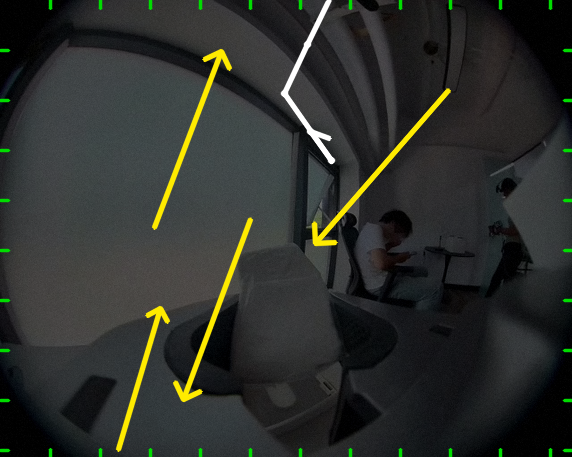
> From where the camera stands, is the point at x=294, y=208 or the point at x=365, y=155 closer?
The point at x=294, y=208.
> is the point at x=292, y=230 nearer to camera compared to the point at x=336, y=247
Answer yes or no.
Yes.
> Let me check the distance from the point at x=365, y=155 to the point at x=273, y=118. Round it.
147 cm.
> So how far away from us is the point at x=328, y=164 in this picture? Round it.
140 cm.
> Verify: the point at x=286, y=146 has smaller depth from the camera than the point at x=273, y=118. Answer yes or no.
No.
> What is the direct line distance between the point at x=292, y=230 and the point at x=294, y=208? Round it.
17 cm.
